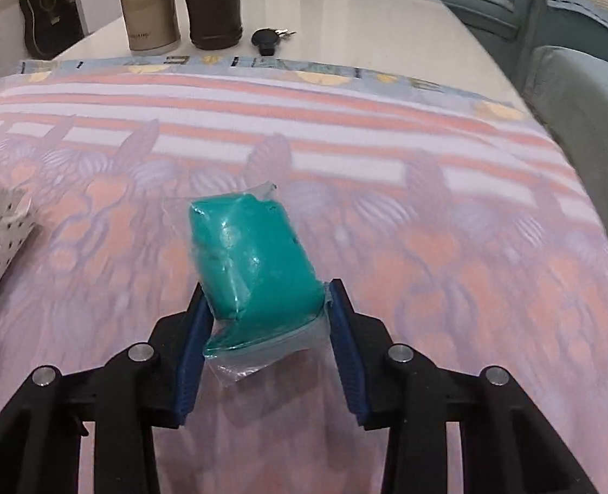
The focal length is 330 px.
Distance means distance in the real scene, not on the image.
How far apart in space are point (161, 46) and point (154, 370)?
1.383ft

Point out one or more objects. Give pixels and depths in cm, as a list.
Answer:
- black key fob (265,40): 34.7 cm
- dark pot (215,13): 31.6 cm
- pale table (360,15): 46.9 cm

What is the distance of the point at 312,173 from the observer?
208mm

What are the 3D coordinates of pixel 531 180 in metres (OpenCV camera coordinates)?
(0.179, -0.045, 0.212)

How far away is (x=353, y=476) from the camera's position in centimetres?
11.0

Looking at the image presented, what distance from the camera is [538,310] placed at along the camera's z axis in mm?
152

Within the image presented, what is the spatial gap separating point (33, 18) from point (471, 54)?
7.195 feet

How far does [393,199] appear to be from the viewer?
197mm

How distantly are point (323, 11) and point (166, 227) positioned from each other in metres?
0.50

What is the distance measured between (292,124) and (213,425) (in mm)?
208

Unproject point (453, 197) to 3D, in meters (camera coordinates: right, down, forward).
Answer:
(0.096, -0.029, 0.198)

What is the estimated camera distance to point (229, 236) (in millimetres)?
110

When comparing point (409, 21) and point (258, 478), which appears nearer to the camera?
point (258, 478)

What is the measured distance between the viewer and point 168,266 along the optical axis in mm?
163

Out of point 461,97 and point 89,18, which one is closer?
point 461,97

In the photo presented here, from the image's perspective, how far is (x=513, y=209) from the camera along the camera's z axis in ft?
0.64

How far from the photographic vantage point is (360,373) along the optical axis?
7.8 centimetres
